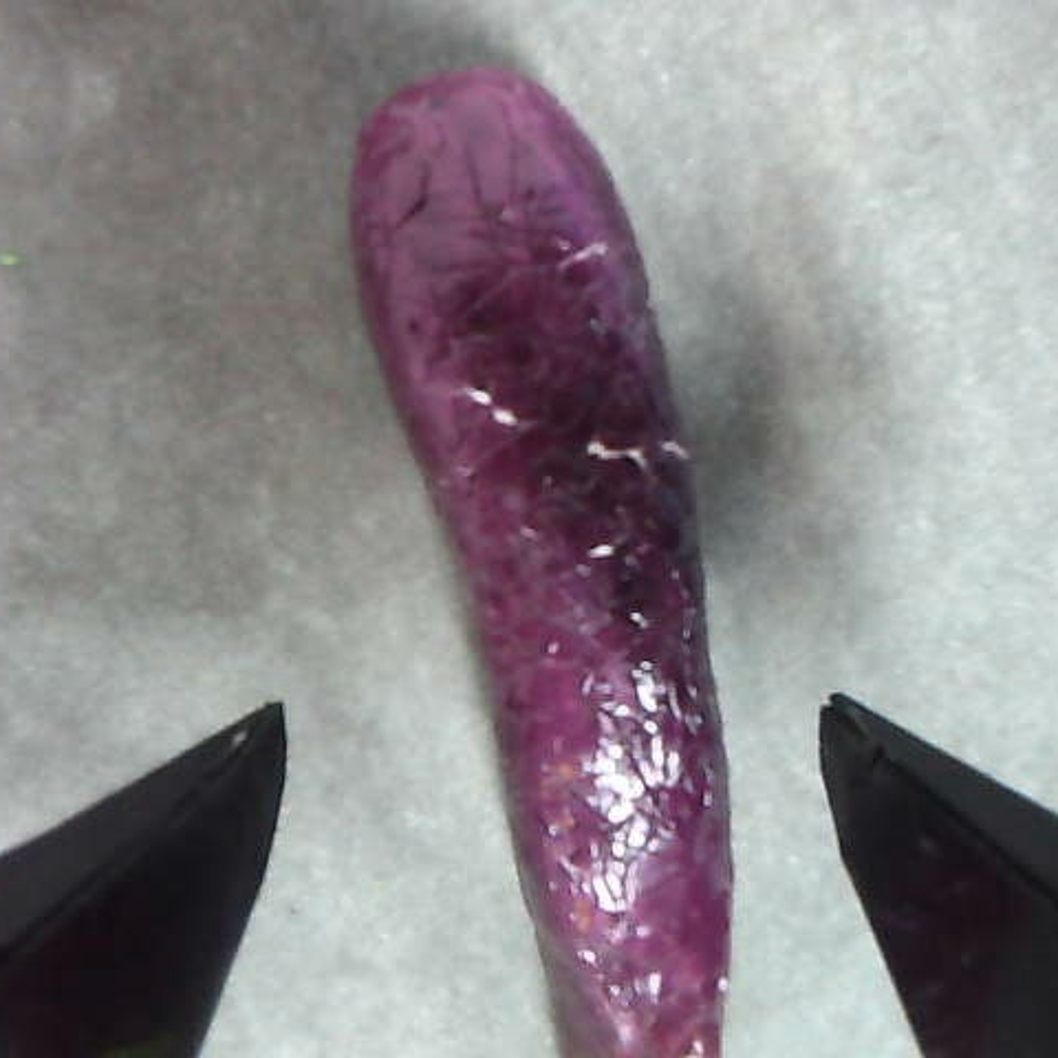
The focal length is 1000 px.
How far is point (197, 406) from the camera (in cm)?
15.2
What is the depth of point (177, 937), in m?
0.101
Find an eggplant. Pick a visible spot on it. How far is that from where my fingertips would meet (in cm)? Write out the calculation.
Where the fingertips would meet: at (553, 732), depth ≈ 13.3 cm
Eggplant: at (574, 594), depth ≈ 12.2 cm
Forward = object depth − fingertip depth = 12.2 − 13.3 = -1.1 cm
Right of the fingertips ≈ 0.3 cm
Down from the fingertips ≈ -1.9 cm
Straight-line distance = √(forward² + right² + down²) = √((-1.1)² + 0.3² + (-1.9)²) = 2.2 cm
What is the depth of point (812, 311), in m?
0.161
